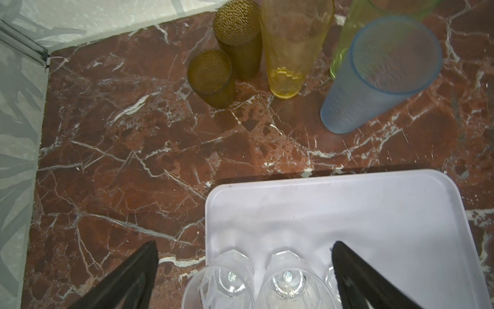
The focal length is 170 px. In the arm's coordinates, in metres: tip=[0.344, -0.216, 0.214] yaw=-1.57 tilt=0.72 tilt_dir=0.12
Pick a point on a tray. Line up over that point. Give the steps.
Tray: pixel (397, 216)
Spot straight below the gripper: (257, 218)
Offset right in the picture: about 0.212 m
Offset up in the picture: about 0.003 m
Picture right, in the arm's axes = (cos(yaw), sin(yaw)) = (cos(-1.57), sin(-1.57)) = (0.001, -1.000)
Picture up, in the arm's axes = (-sin(yaw), cos(yaw)) = (1.000, 0.001)
Move = offset right * picture right + offset up * picture up = 0.212 * (0.001, -1.000) + 0.003 * (1.000, 0.001) = (0.003, -0.212) m
Goal = tip + move = (0.344, -0.216) + (0.003, -0.212) = (0.347, -0.428) m
Distance to move = sqrt(0.003^2 + (-0.212)^2) = 0.212 m
Lined up before moving (within 0.02 m)? 0.212 >= 0.02, so no
